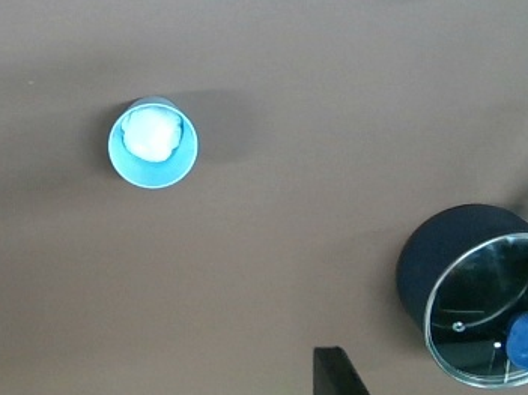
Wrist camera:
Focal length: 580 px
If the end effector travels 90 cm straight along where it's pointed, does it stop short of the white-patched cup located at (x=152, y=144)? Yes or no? no
